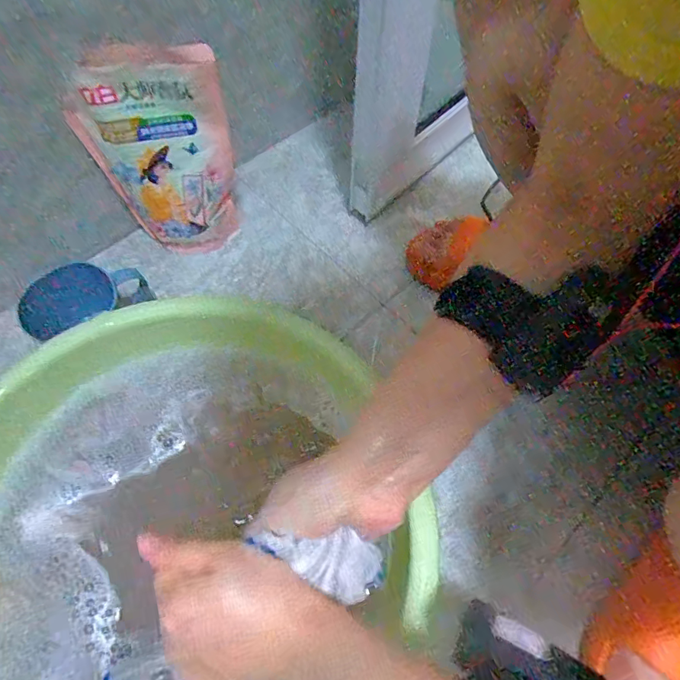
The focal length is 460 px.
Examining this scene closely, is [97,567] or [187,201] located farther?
[187,201]

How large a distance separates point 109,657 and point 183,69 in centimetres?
46.1

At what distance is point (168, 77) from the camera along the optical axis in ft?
1.323

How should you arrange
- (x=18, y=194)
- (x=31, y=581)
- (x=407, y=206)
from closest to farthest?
(x=31, y=581)
(x=18, y=194)
(x=407, y=206)

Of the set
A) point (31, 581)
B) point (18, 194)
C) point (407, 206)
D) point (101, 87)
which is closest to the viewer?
point (31, 581)

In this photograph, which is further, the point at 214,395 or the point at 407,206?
the point at 407,206

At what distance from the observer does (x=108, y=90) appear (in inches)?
16.01

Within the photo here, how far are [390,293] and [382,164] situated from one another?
0.153 metres

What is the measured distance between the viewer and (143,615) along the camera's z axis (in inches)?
13.07

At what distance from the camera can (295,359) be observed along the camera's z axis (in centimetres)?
43.4

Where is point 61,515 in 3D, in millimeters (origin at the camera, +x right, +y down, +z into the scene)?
(-216, 136, 359)

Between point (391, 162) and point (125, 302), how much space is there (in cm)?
34.1

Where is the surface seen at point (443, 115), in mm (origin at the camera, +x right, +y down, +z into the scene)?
(126, -272, 560)

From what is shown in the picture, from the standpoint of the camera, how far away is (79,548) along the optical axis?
35.1cm

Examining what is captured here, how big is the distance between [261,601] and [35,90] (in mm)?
441

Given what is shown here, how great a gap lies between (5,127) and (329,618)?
0.472 m

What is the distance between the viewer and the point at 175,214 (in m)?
0.509

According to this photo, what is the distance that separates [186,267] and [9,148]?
0.651 feet

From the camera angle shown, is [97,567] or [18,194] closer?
[97,567]

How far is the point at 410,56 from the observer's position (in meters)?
0.463

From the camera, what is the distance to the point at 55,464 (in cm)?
37.4

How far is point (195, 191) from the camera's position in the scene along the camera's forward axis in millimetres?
498

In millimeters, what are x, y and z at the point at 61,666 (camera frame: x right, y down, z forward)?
(-189, 222, 315)
